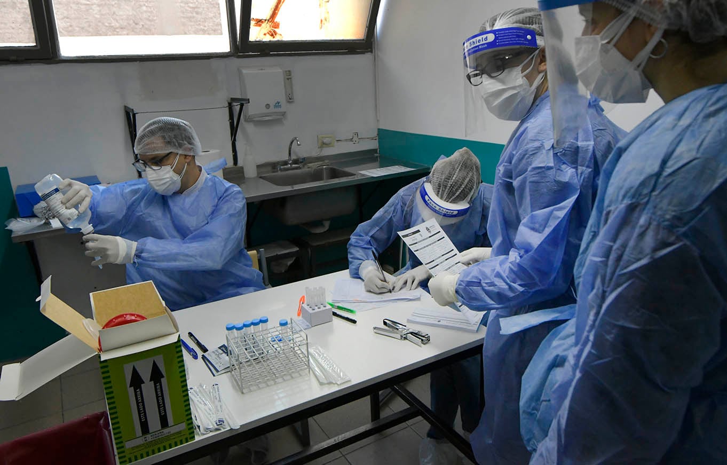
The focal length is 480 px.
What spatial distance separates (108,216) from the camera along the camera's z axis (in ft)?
6.65

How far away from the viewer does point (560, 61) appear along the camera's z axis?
84 centimetres

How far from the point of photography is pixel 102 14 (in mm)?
2875

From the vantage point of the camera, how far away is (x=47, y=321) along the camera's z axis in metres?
2.93

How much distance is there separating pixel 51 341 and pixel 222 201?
5.71ft

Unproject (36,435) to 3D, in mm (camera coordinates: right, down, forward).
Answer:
(-825, 511, 1215)

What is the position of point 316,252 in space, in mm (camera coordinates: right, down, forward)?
(-358, 155, 3695)

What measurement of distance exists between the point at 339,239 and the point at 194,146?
5.07 feet

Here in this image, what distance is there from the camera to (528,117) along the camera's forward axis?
1.29 meters

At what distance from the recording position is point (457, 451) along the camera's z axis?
6.34 ft

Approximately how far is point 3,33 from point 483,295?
9.71 ft

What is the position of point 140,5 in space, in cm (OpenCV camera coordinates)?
(-137, -139, 296)

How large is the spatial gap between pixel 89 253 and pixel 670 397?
1817 millimetres

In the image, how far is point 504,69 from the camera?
1277 mm

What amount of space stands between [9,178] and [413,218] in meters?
2.32

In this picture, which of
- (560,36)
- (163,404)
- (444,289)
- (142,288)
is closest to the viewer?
(560,36)

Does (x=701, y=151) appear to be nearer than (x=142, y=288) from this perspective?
Yes

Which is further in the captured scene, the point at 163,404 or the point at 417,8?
the point at 417,8

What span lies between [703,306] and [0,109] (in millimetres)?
3271

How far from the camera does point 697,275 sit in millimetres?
611

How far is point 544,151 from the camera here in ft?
3.72

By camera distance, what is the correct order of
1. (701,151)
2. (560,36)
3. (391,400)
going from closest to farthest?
1. (701,151)
2. (560,36)
3. (391,400)

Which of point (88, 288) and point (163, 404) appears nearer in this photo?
point (163, 404)
